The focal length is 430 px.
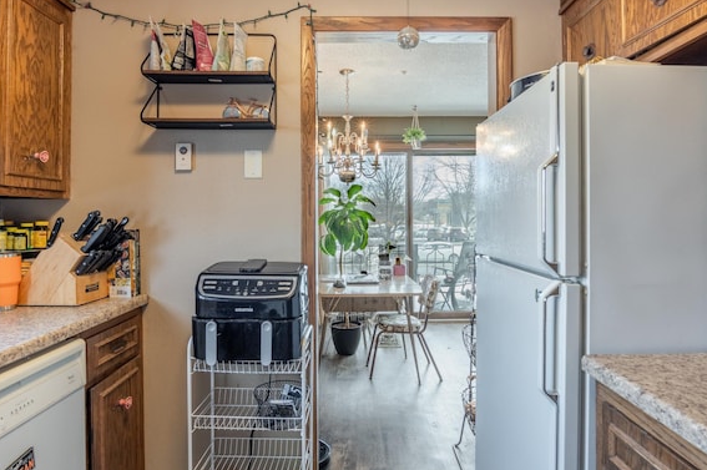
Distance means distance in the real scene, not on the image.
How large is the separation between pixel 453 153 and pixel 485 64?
186cm

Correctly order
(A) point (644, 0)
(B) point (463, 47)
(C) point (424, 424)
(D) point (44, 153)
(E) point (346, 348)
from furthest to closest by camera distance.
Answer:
1. (E) point (346, 348)
2. (B) point (463, 47)
3. (C) point (424, 424)
4. (D) point (44, 153)
5. (A) point (644, 0)

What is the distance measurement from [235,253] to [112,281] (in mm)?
517

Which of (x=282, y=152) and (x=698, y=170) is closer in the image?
(x=698, y=170)

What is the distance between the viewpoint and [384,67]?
3.64 meters

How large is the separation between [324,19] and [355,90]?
8.03 feet

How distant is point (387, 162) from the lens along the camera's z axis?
211 inches

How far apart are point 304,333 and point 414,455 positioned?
113 centimetres

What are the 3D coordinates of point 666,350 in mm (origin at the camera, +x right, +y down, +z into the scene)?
(789, 292, 1089)

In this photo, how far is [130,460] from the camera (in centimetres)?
174

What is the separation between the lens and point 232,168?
1.89 meters

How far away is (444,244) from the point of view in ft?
17.8

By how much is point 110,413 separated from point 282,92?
4.77 ft

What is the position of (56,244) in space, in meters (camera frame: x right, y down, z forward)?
(-1.13, 0.04, 1.61)

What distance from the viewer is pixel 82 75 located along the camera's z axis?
1.87 m

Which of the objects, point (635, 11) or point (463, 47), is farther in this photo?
point (463, 47)

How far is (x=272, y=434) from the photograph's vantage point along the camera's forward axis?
1.91 m

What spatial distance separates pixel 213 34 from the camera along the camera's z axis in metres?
1.86

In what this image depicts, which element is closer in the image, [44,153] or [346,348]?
[44,153]

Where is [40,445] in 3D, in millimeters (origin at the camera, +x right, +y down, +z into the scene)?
(-885, 595, 1200)

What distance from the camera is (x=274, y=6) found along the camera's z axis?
188 cm

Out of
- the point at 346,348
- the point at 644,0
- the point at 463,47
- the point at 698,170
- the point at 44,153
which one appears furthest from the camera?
the point at 346,348

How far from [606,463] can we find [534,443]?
0.79 feet
